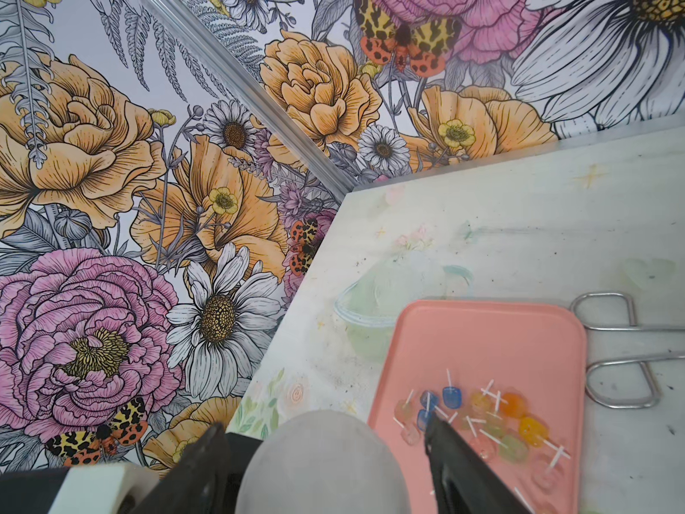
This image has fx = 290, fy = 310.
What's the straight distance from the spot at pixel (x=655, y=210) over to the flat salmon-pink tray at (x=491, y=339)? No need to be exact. The spot at pixel (x=655, y=210) and the flat salmon-pink tray at (x=491, y=339) are 8 inches apart.
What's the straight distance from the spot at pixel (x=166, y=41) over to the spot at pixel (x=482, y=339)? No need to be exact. The spot at pixel (x=166, y=41) and the spot at pixel (x=482, y=339) are 29 inches apart.
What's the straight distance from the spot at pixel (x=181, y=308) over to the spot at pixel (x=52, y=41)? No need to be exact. The spot at pixel (x=181, y=308) and the spot at pixel (x=52, y=41) are 19 inches apart.
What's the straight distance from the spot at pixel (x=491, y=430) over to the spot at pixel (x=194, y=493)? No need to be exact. The spot at pixel (x=491, y=430) and the spot at pixel (x=194, y=493) are 13 inches apart.
